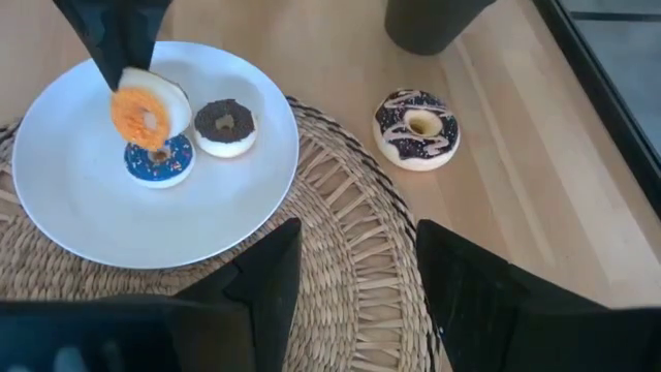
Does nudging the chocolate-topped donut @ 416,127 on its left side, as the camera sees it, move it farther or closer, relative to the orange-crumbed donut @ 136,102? farther
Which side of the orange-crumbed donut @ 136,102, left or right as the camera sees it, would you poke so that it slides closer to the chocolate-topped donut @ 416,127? left
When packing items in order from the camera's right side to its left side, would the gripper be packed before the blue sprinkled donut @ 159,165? yes
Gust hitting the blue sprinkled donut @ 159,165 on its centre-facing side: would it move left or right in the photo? left
